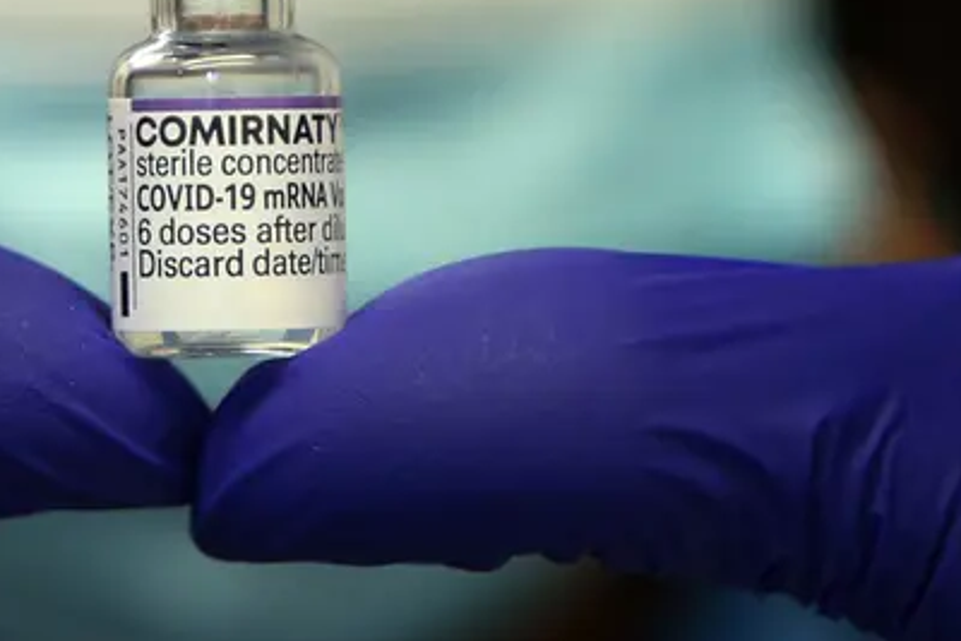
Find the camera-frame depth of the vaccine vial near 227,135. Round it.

0.21 m.

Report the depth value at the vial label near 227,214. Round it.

0.21 m.

